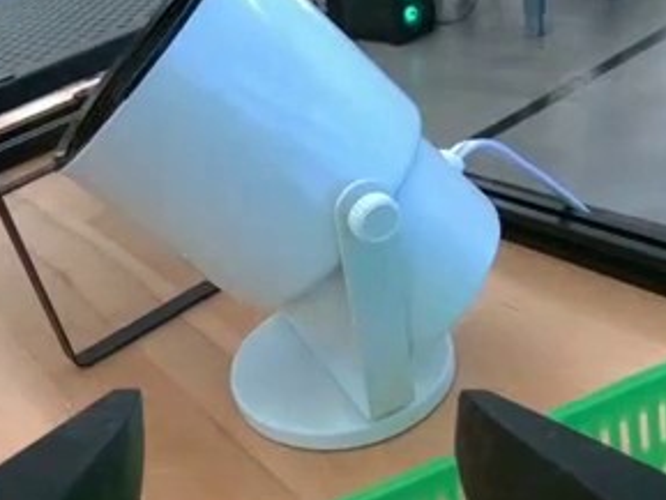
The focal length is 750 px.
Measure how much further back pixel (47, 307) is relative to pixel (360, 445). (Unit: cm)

6.1

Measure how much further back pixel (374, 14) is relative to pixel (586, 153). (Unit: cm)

119.6

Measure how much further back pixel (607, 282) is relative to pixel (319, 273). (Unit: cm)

11.7

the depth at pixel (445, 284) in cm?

28.0

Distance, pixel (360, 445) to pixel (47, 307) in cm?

17.7

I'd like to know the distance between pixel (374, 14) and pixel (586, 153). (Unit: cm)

151.4

